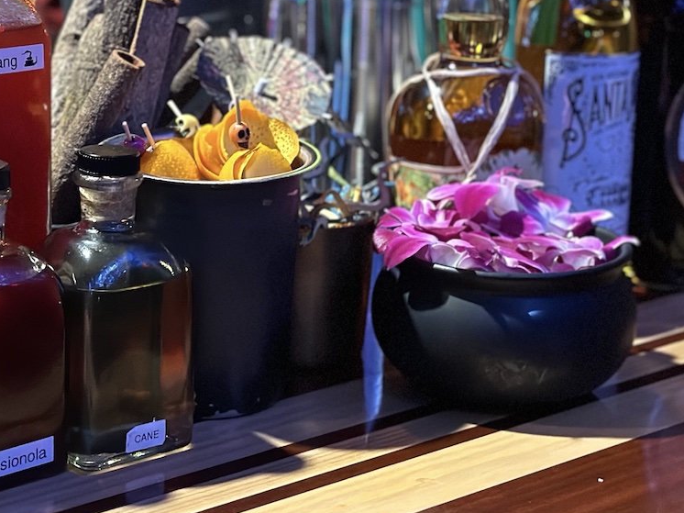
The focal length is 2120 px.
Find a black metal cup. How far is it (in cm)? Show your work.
Position in the image: (234, 277)
Endpoints: (226, 181), (245, 412)
Apparent size = sqrt((245 - 226)^2 + (412 - 181)^2) = 232 px
True size ≈ 11.6 cm
Distance = focal length * true size / apparent size = 2120 * 11.6 / 232 = 106.0 cm
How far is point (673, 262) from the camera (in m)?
1.325
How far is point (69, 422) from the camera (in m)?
1.016
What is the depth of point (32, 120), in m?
1.051
